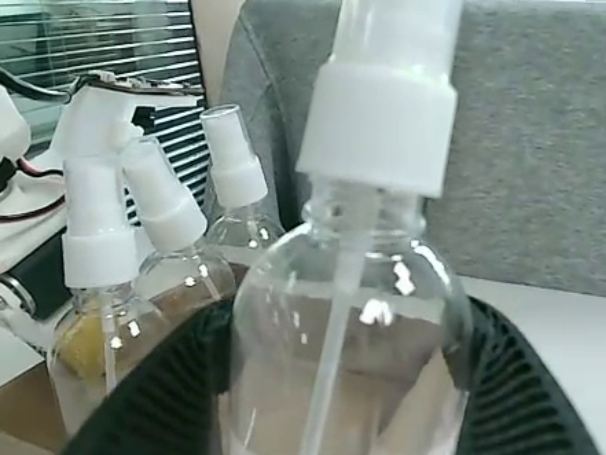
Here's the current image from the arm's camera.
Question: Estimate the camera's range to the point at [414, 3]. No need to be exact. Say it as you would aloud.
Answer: Ninety-three millimetres.

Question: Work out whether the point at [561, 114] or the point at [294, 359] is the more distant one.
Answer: The point at [561, 114].

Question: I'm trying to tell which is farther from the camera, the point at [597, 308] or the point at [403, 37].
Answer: The point at [597, 308].

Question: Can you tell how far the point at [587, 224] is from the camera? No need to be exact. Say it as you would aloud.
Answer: Three hundred sixty-five millimetres.

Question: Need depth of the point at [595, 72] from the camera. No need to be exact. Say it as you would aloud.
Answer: Three hundred thirty-two millimetres.

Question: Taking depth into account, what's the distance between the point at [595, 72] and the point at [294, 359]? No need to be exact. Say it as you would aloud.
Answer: Two hundred ninety-nine millimetres.

